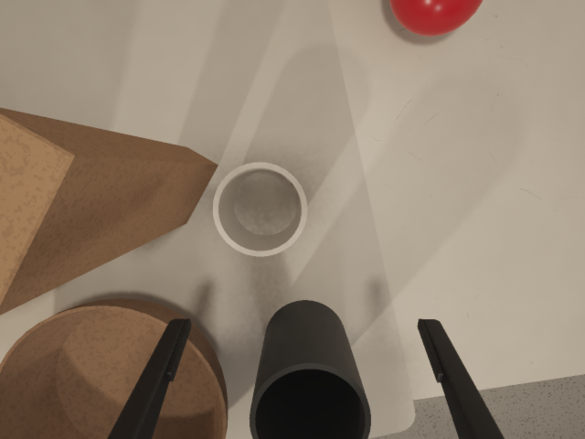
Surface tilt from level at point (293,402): 90 degrees
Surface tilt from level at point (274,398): 90 degrees
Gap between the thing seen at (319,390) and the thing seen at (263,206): 4.6 centimetres
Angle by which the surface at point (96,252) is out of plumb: 0 degrees
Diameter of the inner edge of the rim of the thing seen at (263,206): 4.9 centimetres
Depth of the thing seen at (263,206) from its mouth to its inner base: 4.5 centimetres
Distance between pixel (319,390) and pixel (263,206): 13.1 centimetres
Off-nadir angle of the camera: 7 degrees
